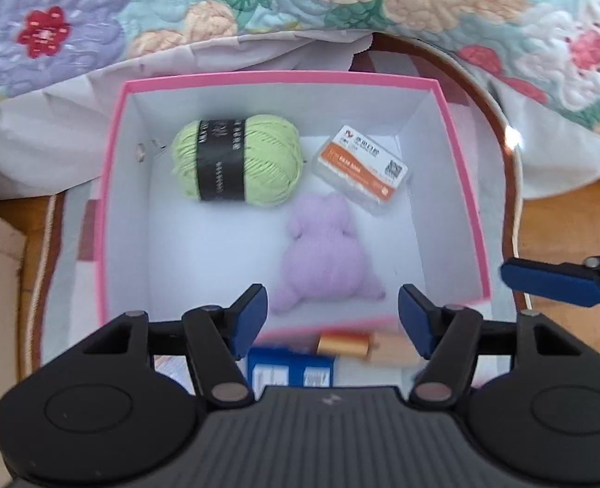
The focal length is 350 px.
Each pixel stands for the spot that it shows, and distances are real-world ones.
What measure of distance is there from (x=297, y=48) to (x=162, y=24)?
0.457 ft

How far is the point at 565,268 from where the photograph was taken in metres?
0.124

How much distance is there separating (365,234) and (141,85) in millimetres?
257

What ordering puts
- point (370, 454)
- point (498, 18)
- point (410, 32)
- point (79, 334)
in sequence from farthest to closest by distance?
point (79, 334) → point (410, 32) → point (498, 18) → point (370, 454)

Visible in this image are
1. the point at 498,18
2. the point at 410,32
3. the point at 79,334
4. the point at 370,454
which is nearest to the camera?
the point at 370,454

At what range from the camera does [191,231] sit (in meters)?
0.331

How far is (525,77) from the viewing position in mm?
236

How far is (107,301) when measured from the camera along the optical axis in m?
0.214

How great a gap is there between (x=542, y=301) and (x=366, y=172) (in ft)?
0.946

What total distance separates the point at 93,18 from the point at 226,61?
14.2 cm

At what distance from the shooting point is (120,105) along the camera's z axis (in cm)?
24.2

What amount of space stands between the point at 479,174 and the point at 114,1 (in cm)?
41.9

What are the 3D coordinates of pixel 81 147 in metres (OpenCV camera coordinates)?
(-0.227, -0.092, 0.295)

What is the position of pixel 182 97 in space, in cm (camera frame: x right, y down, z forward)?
(-10.6, -12.6, 27.4)

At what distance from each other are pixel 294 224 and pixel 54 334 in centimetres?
28.2

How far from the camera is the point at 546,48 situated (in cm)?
19.1

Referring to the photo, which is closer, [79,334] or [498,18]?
[498,18]

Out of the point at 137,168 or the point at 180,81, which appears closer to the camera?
the point at 180,81

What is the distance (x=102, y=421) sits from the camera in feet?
0.168

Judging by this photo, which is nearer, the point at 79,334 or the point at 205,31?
the point at 205,31

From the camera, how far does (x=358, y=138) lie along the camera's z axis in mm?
337

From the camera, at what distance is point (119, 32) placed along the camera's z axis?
22.7cm

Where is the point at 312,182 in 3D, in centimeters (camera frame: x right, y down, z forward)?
(1.3, -6.4, 35.7)
